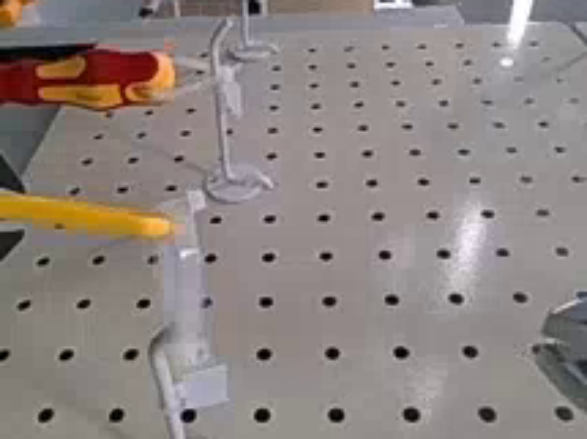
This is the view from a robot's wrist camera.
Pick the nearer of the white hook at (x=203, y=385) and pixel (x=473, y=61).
The white hook at (x=203, y=385).
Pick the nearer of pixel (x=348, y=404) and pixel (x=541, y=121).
Pixel (x=348, y=404).
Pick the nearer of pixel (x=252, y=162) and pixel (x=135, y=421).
Pixel (x=135, y=421).
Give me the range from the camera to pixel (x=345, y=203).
Roughly 0.327 meters.
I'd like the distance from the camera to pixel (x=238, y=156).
Roughly 0.363 meters.
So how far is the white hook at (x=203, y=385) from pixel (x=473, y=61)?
Roughly 0.361 meters.
